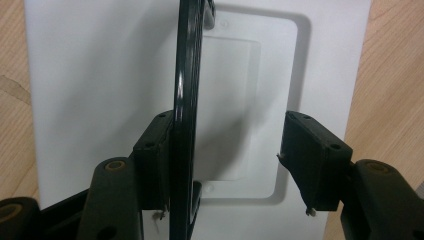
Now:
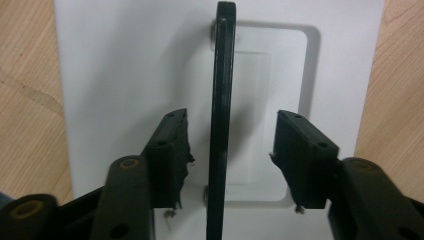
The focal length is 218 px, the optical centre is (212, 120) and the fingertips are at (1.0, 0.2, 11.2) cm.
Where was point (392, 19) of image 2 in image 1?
[376, 17]
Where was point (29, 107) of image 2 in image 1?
out of view
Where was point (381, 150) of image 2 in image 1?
[366, 146]
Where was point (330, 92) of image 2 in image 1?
[319, 86]
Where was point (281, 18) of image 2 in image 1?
[271, 5]
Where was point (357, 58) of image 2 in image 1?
[346, 51]
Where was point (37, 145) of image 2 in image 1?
out of view
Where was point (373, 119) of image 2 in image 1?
[359, 115]
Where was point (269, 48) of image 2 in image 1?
[259, 36]
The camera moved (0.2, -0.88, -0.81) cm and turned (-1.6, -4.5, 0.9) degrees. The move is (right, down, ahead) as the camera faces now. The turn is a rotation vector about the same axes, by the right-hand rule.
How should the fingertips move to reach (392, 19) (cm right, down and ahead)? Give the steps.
In image 1: (376, 17)
Lens distortion: small
Without the rotation = (376, 17) rotated by (1.6, 4.5, -0.9) degrees = (405, -1)
Disparity in y = -1 − 19 = -20 px
Pixels from centre = -1 − 120 = -121 px
Depth = (focal length × move down − pixels from centre × move ahead) ÷ disparity = (218 × (-0.88) − (-121) × (-0.81)) ÷ (-20) = (-191.84 − 98.01) ÷ (-20) = -289.85 ÷ (-20) = 14.5 cm
Right of the camera ≈ 12.1 cm
Down from the camera ≈ -6.8 cm
From the fingertips = (right, down, depth) − fingertips = (12.1, -6.8, 14.5) − (1.0, 0.2, 11.2) = (11.1, -7.0, 3.3) cm
Would closing now pinch that exact spot? no
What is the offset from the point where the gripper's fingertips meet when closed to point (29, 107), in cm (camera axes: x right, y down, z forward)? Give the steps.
In image 1: out of view, so can't triangulate
Estimated depth ≈ 15.1 cm
Right of the camera = (x − centre x) × depth ÷ focal length = (29 − 212) × 15.1 ÷ 218 = -12.7 cm
Down from the camera = (y − centre y) × depth ÷ focal length = (107 − 120) × 15.1 ÷ 218 = -0.9 cm
From the fingertips = (right, down, depth) − fingertips = (-12.7, -0.9, 15.1) − (1.0, 0.2, 11.2) = (-13.7, -1.1, 3.9) cm
Would closing now pinch that exact spot? no
